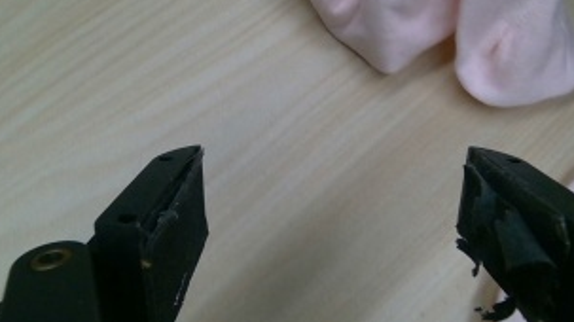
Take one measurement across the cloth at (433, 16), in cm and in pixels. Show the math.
Actual span ≈ 10.0 cm
Edge pixels: (321, 16), (565, 16)
Span in the image = 565 - 321 = 244 px
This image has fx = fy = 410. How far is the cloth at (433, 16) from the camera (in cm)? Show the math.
Depth = focal length × actual span / span in the image = 410 × 10.0 / 244 = 16.8 cm
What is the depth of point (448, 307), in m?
0.153
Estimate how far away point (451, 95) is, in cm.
18.6
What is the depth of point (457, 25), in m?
0.165
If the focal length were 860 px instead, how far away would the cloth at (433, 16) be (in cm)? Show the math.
Depth = focal length × actual span / span in the image = 860 × 10.0 / 244 = 35.2 cm
